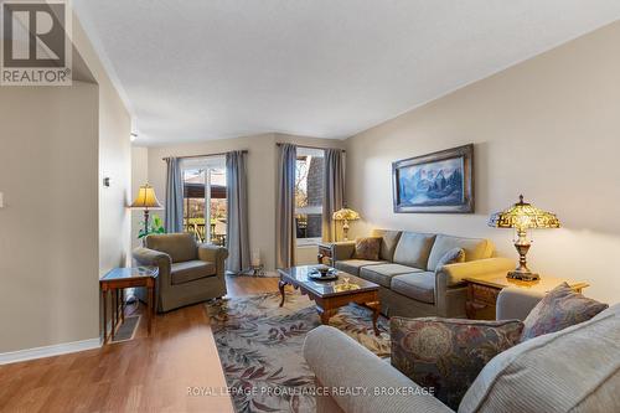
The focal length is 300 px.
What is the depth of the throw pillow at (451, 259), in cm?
277.7
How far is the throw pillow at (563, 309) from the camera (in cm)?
100.0
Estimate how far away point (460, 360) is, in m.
0.873
